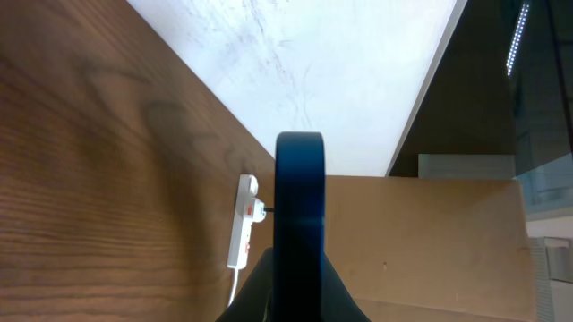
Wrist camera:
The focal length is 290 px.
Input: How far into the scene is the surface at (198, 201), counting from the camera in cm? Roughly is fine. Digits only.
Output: 49
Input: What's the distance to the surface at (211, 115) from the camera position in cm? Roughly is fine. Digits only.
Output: 53
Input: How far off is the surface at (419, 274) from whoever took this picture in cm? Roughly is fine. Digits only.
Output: 90
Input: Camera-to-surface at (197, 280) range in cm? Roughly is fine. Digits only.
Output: 50
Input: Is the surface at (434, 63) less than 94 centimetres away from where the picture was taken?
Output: Yes.
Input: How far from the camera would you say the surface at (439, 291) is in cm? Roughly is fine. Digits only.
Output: 88
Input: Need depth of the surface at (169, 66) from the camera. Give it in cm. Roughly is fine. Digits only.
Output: 40
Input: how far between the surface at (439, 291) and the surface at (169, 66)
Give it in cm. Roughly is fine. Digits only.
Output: 94
